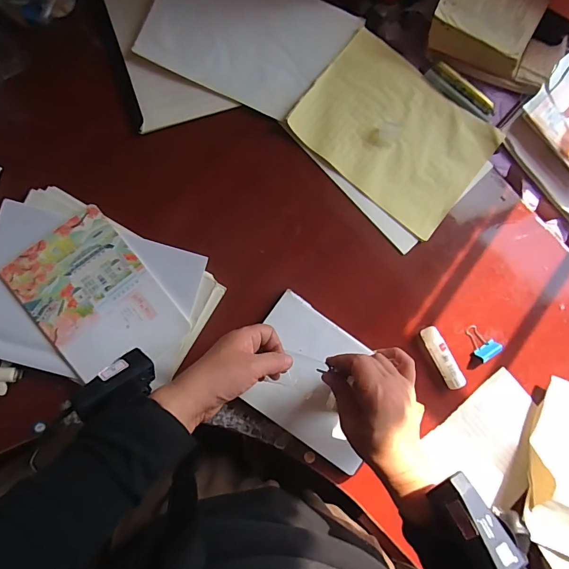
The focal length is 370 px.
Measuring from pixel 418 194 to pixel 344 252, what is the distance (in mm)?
137

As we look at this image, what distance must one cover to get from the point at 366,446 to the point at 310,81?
0.465 m

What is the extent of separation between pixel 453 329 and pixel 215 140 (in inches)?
16.42

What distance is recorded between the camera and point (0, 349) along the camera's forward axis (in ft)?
1.443

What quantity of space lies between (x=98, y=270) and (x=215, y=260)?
144 millimetres

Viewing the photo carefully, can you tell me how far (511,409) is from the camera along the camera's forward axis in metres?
0.514

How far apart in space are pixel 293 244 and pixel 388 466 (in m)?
0.286

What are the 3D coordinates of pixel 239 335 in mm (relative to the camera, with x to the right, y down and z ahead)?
(-46, 52, 377)

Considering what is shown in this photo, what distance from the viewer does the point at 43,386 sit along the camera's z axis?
0.461m

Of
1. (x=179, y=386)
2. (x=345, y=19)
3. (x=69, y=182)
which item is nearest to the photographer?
(x=179, y=386)

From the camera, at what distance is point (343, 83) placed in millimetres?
514

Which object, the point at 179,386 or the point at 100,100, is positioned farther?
the point at 100,100

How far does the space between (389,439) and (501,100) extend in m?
0.510

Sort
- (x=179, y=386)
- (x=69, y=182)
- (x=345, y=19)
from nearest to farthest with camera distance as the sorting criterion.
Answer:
1. (x=179, y=386)
2. (x=69, y=182)
3. (x=345, y=19)

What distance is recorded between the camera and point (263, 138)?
50.1 centimetres

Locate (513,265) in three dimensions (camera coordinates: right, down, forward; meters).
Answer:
(0.327, -0.028, 0.530)

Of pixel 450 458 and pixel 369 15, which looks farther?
pixel 369 15

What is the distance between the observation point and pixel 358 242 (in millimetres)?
506

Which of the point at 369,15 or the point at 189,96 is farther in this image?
the point at 369,15

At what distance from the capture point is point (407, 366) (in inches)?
15.35

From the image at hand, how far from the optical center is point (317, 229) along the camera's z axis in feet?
1.655

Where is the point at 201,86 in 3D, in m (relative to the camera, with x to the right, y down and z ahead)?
(-0.112, -0.267, 0.497)

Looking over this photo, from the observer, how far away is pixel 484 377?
0.514 m
